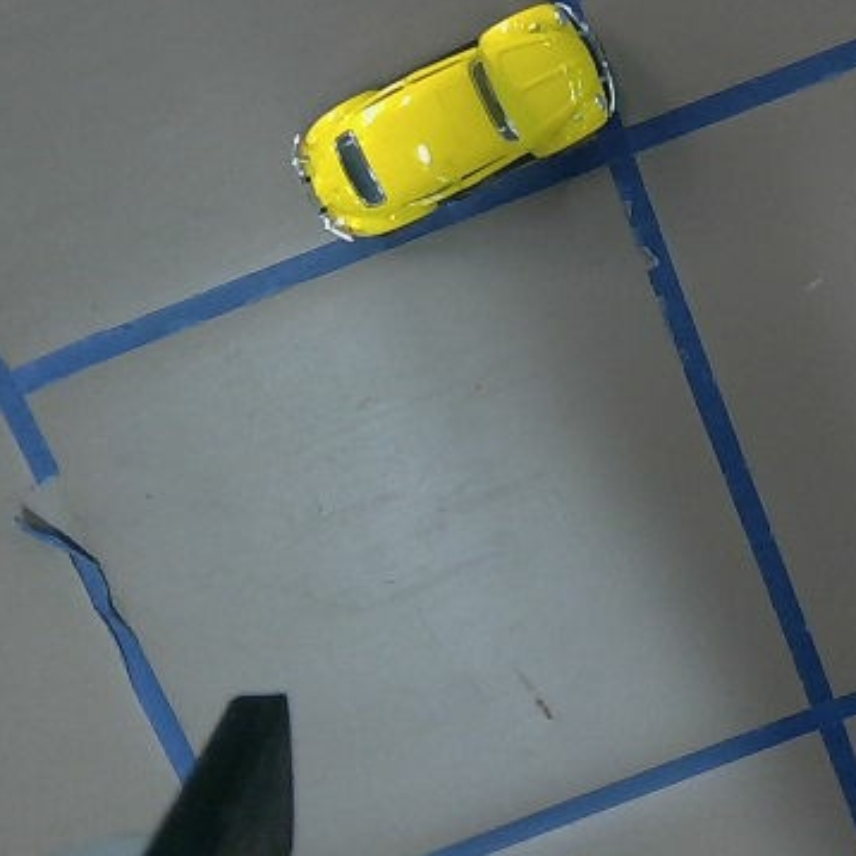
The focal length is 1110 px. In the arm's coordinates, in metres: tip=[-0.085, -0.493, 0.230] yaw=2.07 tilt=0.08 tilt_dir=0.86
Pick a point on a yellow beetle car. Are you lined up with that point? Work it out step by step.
Yellow beetle car: at (520, 94)
Spot straight below the gripper: (551, 367)
Gap right in the image ≈ -0.010 m
Gap up in the image ≈ 0.094 m
Image right, in the arm's axes = (cos(yaw), sin(yaw)) = (cos(2.07), sin(2.07)) = (-0.479, 0.878)
Image up, in the arm's axes = (-sin(yaw), cos(yaw)) = (-0.878, -0.479)
Move = gap right * image right + gap up * image up = -0.010 * (-0.479, 0.878) + 0.094 * (-0.878, -0.479) = (-0.078, -0.054) m
Goal = tip + move = (-0.085, -0.493) + (-0.078, -0.054) = (-0.163, -0.547) m
Distance to move = sqrt((-0.078)^2 + (-0.054)^2) = 0.095 m
Lined up (within 0.02 m)? 0.095 >= 0.02, so no
